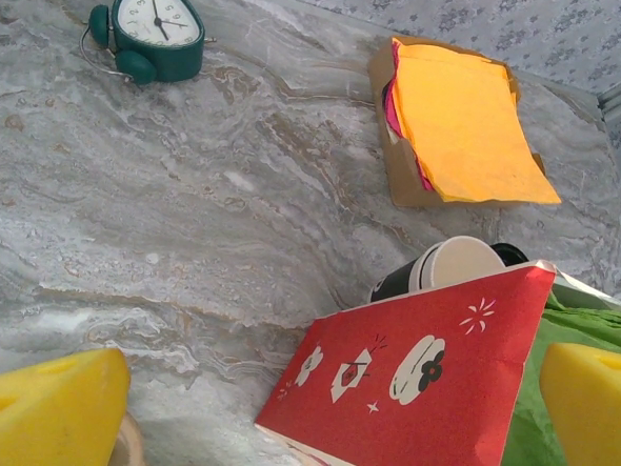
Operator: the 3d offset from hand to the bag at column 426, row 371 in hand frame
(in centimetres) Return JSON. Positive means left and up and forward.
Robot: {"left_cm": -4.8, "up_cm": -8.7, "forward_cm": 8.3}
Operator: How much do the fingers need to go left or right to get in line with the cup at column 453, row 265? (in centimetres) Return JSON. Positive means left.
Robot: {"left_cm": -10.3}
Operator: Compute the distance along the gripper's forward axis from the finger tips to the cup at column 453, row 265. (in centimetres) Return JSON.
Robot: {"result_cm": 22.7}
